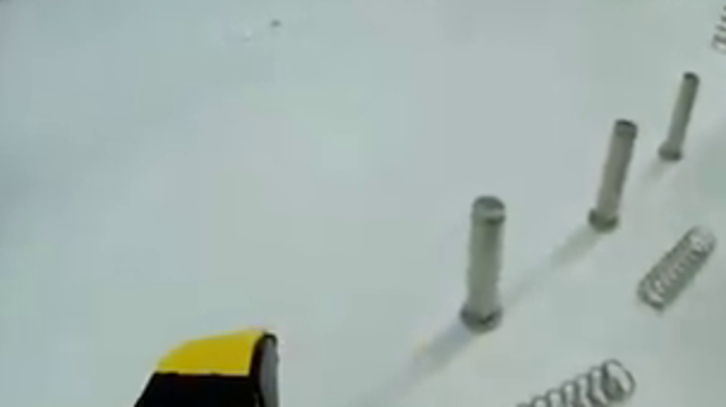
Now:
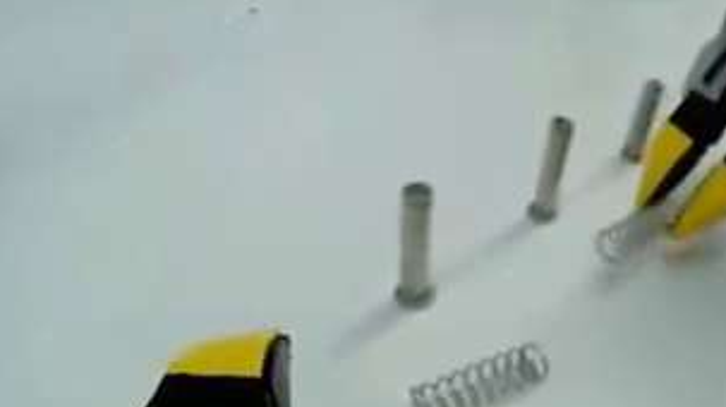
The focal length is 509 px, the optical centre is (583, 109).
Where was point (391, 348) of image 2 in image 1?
[463, 373]
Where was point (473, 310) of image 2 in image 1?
[544, 327]
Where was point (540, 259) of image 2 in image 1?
[607, 270]
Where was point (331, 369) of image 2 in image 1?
[400, 403]
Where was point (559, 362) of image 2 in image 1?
[642, 377]
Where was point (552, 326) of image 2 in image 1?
[628, 339]
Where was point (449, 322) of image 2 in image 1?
[520, 342]
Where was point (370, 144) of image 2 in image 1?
[414, 158]
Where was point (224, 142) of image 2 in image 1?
[257, 162]
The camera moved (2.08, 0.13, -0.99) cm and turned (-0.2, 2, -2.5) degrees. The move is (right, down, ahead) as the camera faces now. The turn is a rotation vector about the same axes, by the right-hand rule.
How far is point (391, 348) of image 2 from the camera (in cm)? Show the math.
In image 1: (463, 373)
Lens distortion: too large to triangulate
Depth by eye ≈ 17.3 cm
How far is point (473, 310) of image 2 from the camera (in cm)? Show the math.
In image 1: (544, 327)
Lens distortion: too large to triangulate
Depth by eye ≈ 20.2 cm
